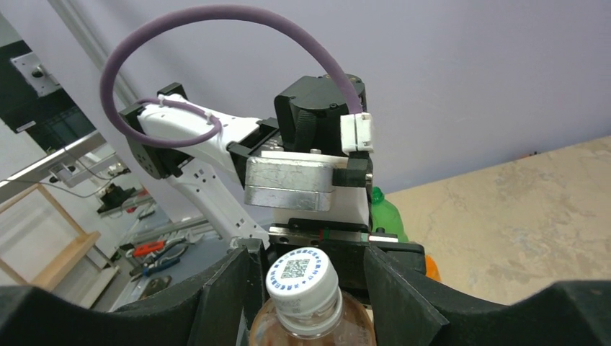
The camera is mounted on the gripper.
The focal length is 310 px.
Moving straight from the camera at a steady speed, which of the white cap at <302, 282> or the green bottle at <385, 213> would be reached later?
the green bottle
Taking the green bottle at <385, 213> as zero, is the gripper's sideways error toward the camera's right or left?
left
